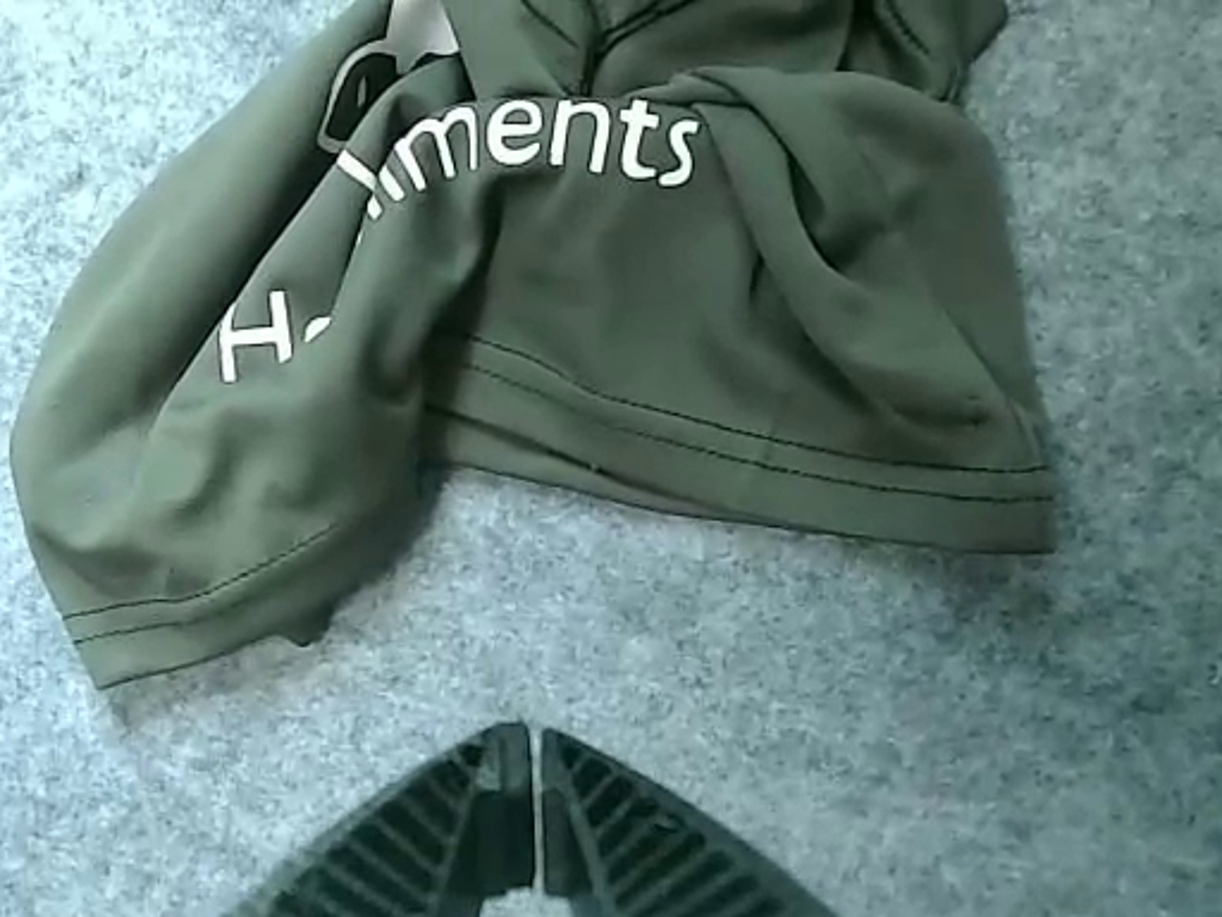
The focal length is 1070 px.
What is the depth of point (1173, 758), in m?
0.23
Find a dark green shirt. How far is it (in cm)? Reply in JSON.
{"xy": [552, 314], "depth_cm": 23.4}
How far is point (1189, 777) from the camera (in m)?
0.23
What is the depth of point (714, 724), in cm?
24.8
